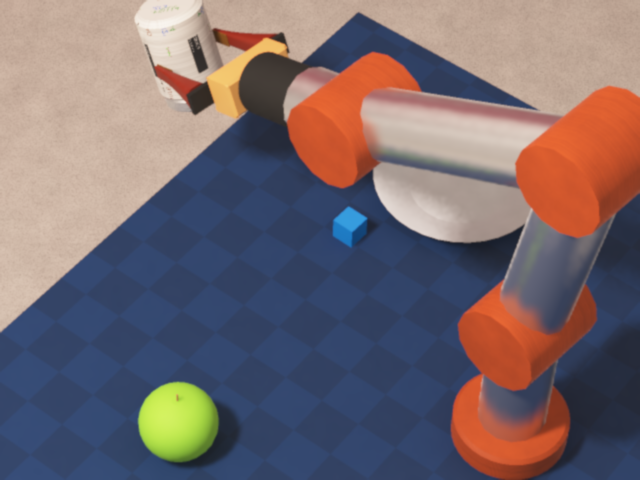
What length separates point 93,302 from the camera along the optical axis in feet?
7.087

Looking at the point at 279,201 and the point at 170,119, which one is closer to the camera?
the point at 279,201

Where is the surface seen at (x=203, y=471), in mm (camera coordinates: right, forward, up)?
(-119, 2022, -237)

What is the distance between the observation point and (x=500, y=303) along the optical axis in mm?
1877

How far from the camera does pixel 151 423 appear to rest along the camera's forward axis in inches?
78.09

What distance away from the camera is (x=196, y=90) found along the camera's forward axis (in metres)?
2.000

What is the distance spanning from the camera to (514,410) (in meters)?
1.971

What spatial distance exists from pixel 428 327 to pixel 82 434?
39.3 centimetres

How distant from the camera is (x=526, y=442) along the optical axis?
6.604 feet

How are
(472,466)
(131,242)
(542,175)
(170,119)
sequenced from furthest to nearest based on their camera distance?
(170,119)
(131,242)
(472,466)
(542,175)

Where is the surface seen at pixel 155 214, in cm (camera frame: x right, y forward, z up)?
(-18.7, 224.4, 2.9)

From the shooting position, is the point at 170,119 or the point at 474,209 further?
the point at 170,119

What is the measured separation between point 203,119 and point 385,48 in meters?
1.135

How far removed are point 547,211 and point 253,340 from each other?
52.3 centimetres

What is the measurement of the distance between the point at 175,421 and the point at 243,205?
36.2 centimetres

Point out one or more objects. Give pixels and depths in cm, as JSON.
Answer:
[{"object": "jar", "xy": [178, 43], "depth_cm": 205.5}]

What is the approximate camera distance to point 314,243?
2222 millimetres

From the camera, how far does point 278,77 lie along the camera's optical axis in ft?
6.373
